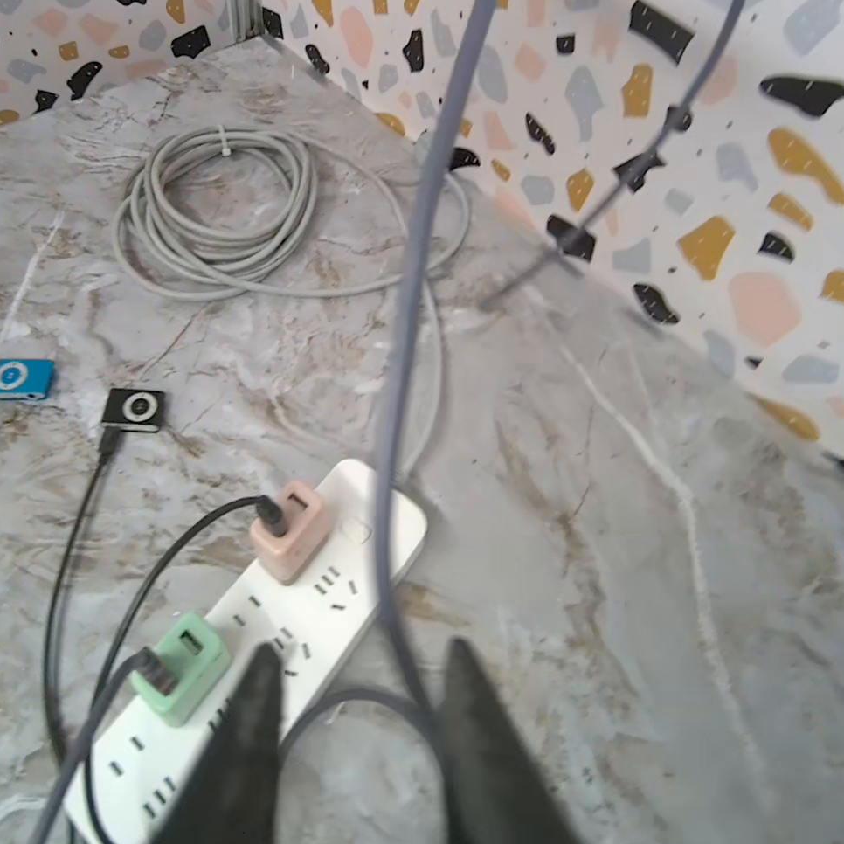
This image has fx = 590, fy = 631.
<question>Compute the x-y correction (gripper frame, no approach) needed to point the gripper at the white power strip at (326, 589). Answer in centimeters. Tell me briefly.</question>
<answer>Shift 2.4 centimeters to the left and 19.4 centimeters down.</answer>
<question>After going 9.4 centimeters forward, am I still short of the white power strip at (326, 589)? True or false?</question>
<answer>True</answer>
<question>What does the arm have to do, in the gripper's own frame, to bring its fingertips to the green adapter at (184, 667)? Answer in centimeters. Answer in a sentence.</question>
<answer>The gripper should go 8.7 centimeters to the left, 16.8 centimeters down and 12.2 centimeters forward.</answer>
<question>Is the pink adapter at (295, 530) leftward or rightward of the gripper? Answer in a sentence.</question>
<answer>The side of the gripper that the pink adapter at (295, 530) is on is the left.</answer>
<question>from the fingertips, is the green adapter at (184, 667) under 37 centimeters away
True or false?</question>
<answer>True</answer>
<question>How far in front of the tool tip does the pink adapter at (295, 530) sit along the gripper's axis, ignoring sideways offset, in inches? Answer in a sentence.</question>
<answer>The approach depth from the fingertips to the pink adapter at (295, 530) is about 7.1 inches.</answer>
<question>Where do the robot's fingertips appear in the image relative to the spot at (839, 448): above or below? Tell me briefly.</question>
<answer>In the image, the robot's fingertips are below the spot at (839, 448).</answer>
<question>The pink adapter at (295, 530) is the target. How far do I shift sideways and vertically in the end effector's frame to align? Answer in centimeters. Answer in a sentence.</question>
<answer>Move the gripper 3.9 centimeters to the left and 14.3 centimeters down.</answer>
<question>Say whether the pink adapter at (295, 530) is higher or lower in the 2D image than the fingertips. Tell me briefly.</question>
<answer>The pink adapter at (295, 530) is higher in the 2D image.</answer>
